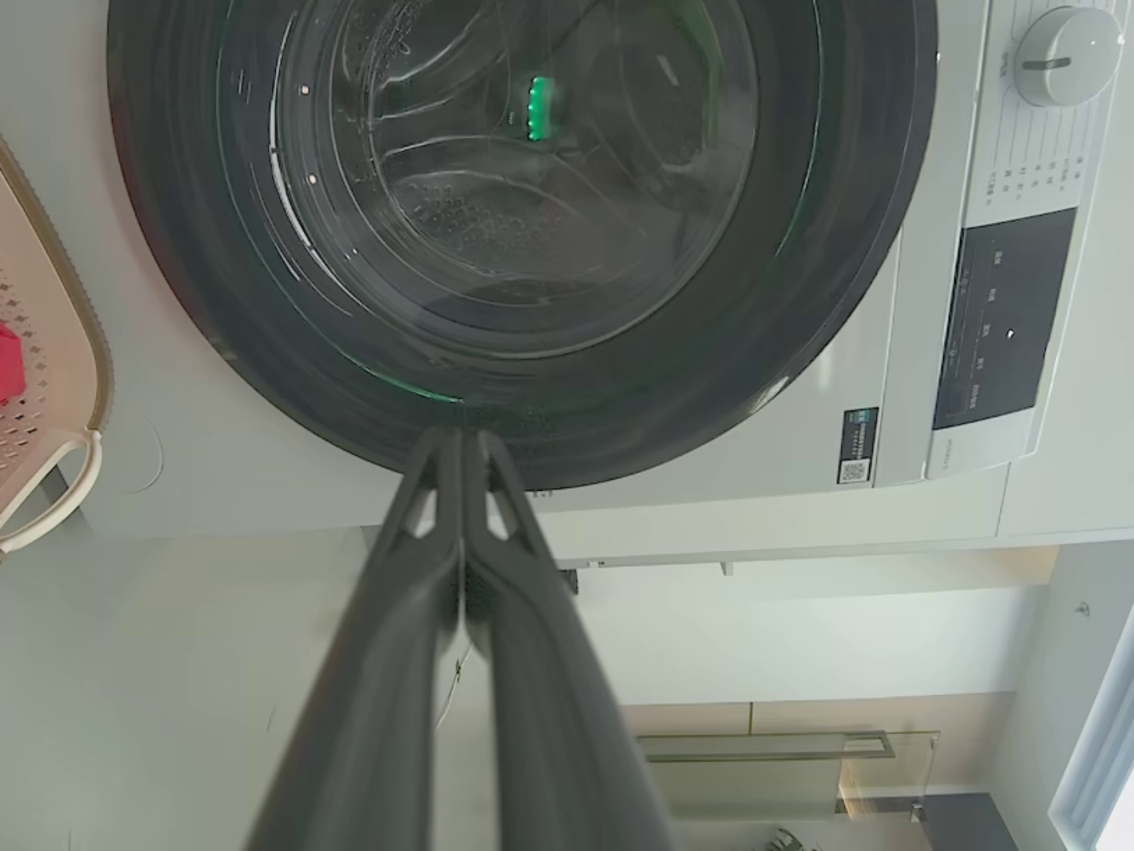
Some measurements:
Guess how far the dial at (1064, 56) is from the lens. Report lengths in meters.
0.335 m
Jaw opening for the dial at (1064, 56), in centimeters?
5.5 cm
